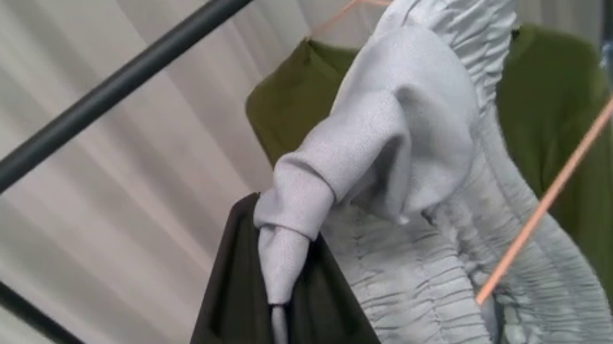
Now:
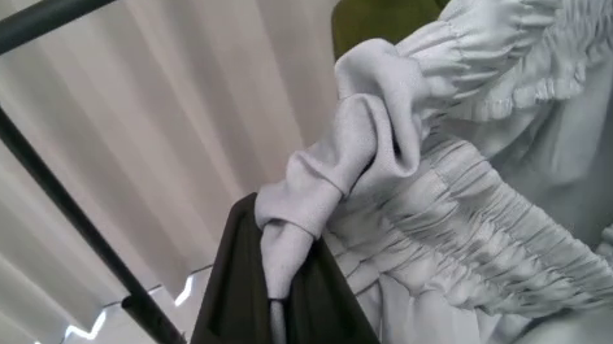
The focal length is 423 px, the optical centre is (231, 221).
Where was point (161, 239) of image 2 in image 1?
[149, 332]
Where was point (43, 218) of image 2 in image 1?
out of view
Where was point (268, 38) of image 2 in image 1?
[199, 120]
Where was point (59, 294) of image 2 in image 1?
out of view
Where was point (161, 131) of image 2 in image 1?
[123, 229]
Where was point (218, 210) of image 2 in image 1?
[198, 288]
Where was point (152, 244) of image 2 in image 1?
[142, 340]
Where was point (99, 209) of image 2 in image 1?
[80, 321]
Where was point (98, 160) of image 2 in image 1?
[68, 274]
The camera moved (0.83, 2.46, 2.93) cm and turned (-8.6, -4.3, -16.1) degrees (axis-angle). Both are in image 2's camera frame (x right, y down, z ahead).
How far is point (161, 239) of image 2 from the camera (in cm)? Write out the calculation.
Match in image 1: (149, 332)
Lens distortion: small
Corrected for the turn = (149, 332) rotated by (8.6, 4.3, 16.1) degrees = (165, 244)
Shift in y = 244 - 239 = 5 px, too small to triangulate
Estimated depth ≈ 153.9 cm
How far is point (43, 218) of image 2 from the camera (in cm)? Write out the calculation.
Match in image 1: out of view, so can't triangulate
Estimated depth ≈ 140.7 cm
